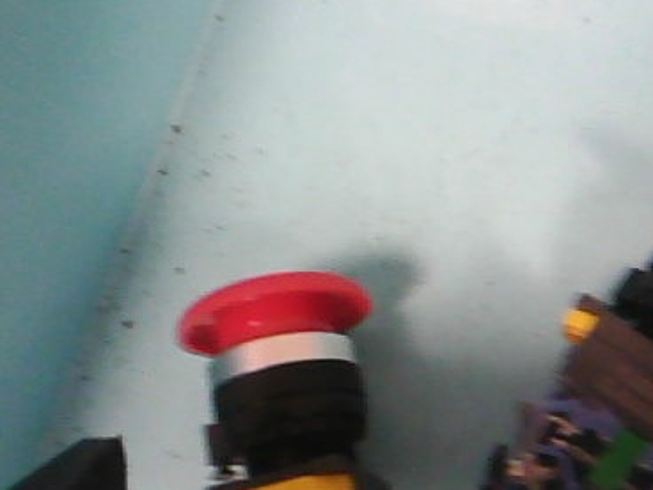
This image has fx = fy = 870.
What is the depth value of the spot at pixel (109, 107)?
Answer: The depth is 20.9 centimeters.
Which is the more distant of the spot at pixel (522, 20) and the spot at pixel (226, 421)?
Answer: The spot at pixel (522, 20) sits farther back.
At what distance from the camera does the spot at pixel (31, 387) appear?
Answer: Looks like 20.1 centimeters.
Nearer to camera: the spot at pixel (73, 382), or the spot at pixel (313, 373)?
Answer: That would be the spot at pixel (313, 373).
How far is the spot at pixel (362, 54) from me, looking through this camera?
Answer: Maybe 23.2 centimeters.
I need the actual distance from the spot at pixel (109, 107) to the spot at pixel (522, 20), not the on-screen one.
Answer: Roughly 10.5 centimeters.
